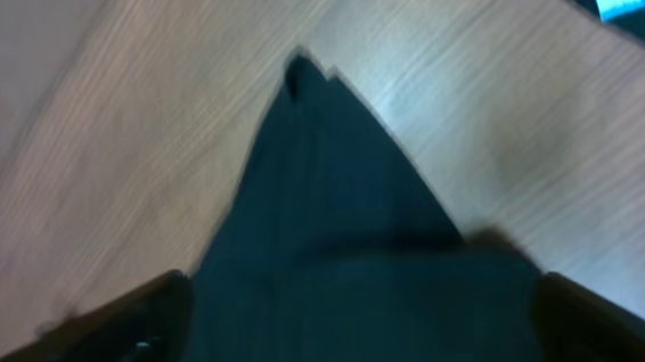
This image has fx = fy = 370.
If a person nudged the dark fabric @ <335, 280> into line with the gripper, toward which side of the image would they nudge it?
Right.
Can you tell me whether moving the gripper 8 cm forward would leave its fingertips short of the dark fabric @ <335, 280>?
Yes.
